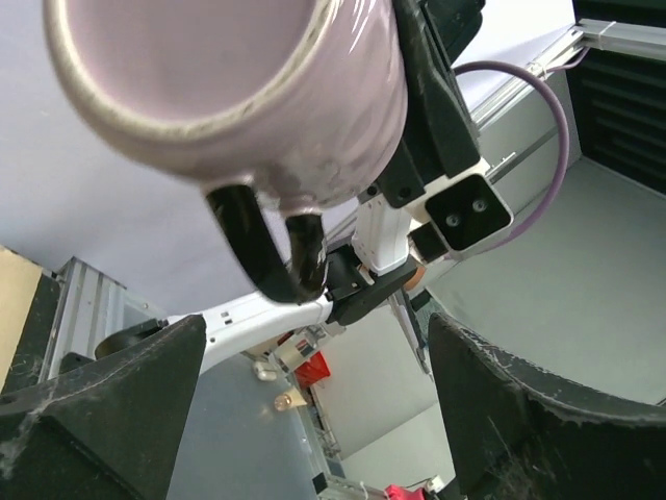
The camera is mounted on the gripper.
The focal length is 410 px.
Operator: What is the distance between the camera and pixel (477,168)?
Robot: about 25cm
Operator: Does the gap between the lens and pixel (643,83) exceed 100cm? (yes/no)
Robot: yes
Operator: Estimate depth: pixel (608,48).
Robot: about 70cm
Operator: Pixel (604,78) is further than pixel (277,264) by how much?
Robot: about 234cm
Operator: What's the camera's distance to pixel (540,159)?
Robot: about 281cm
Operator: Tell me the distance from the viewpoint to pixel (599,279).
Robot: about 258cm
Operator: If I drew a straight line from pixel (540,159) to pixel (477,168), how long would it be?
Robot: about 295cm
